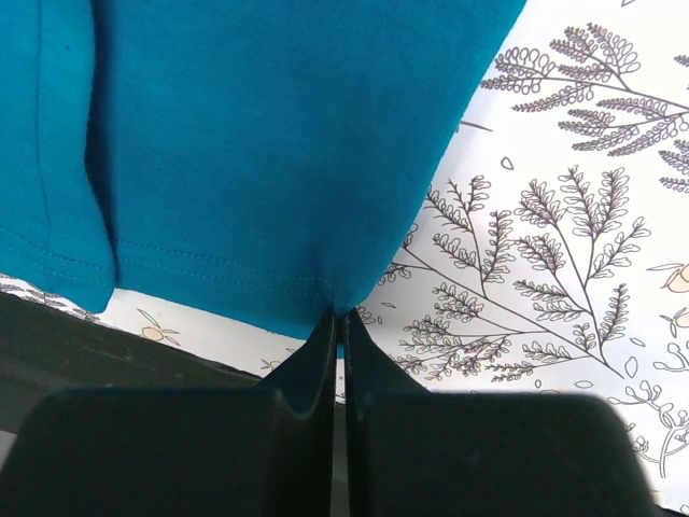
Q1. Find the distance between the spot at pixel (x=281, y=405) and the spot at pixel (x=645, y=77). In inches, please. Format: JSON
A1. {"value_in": 4.3}

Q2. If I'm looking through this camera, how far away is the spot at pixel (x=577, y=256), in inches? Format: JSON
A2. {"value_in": 4.9}

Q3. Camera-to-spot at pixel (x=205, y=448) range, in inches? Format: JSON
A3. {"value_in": 1.2}

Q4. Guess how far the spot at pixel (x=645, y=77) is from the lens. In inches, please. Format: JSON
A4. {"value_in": 3.7}

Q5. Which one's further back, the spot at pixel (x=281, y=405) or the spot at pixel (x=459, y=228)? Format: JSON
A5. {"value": "spot at pixel (x=459, y=228)"}

